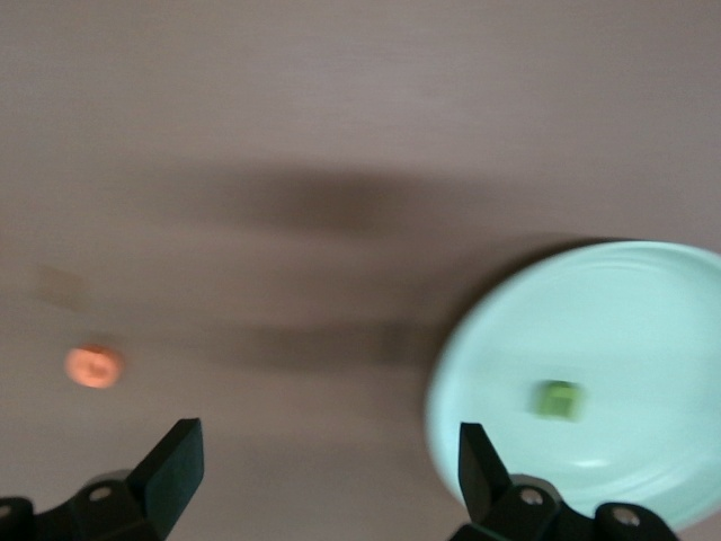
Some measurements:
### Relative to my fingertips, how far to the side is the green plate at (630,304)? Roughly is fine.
Right by 16 cm.

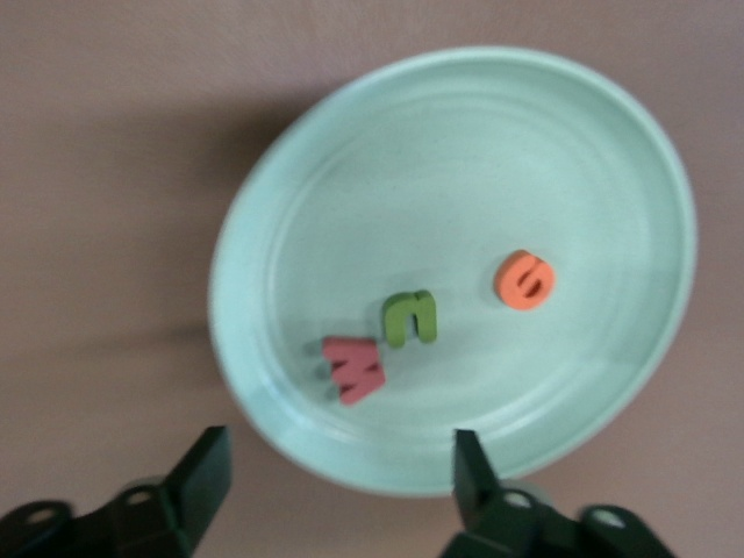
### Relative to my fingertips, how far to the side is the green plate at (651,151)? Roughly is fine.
Right by 12 cm.

